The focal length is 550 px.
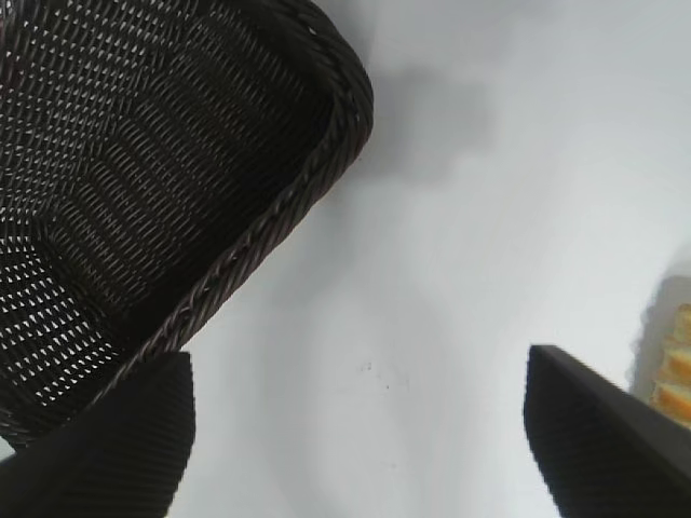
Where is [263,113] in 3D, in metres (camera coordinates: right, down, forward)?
(-0.051, -0.080, 0.331)

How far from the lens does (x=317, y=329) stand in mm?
331

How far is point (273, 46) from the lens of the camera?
326mm

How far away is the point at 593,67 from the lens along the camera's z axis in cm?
28.0

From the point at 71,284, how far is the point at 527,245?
0.288 metres

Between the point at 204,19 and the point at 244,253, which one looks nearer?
the point at 244,253

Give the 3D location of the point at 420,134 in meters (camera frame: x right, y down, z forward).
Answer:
(0.040, -0.063, 0.309)

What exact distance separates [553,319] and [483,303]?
1.42 inches

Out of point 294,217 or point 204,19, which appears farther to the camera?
point 204,19

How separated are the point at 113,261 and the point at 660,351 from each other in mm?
324

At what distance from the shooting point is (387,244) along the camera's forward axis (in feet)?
1.037

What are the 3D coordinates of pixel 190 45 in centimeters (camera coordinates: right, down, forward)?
(-9.8, -12.5, 34.5)

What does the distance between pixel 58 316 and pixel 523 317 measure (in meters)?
0.281

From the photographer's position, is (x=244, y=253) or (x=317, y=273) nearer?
(x=244, y=253)

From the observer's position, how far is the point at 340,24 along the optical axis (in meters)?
0.321

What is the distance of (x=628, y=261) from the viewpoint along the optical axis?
0.277 meters

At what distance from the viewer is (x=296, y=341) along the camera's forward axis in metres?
0.335

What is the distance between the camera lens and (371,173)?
0.318m

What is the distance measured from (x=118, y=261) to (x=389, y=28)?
22.6cm

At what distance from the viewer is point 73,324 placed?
35.5 cm

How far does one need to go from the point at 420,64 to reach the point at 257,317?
0.583 feet
